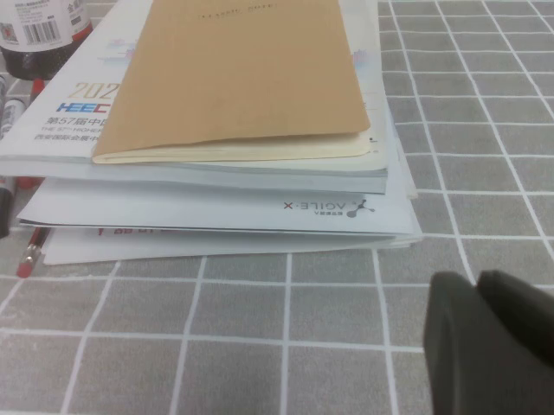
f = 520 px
range the surface at [371, 204] to the surface at [462, 35] (millimetres) = 286
range the surface at [38, 335] to the surface at [402, 147] (millimetres) = 255
range the surface at [86, 281] to the surface at [383, 343] (millimetres) = 160
the surface at [86, 281] distance from lens (millimetres) = 286
viewer distance to the surface at [462, 35] (millimetres) = 492
depth at the surface at [371, 204] (millimetres) = 290
the surface at [402, 147] vs the surface at [38, 335] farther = surface at [402, 147]
